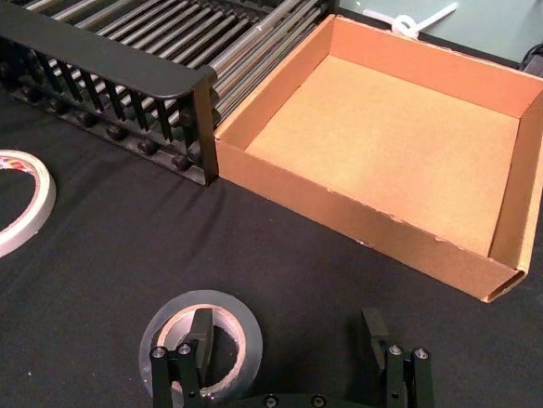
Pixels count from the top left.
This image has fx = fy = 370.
### Is the spot at pixel <76, 385> located more distant from the camera compared to the white roll near <31, 209>?
no

### I'm trying to figure out if the spot at pixel <110, 202> or the spot at pixel <161, 76> is closer to the camera. Which?
the spot at pixel <161, 76>

### Quick one: depth of the spot at pixel <434, 319>? Round it.
8 in

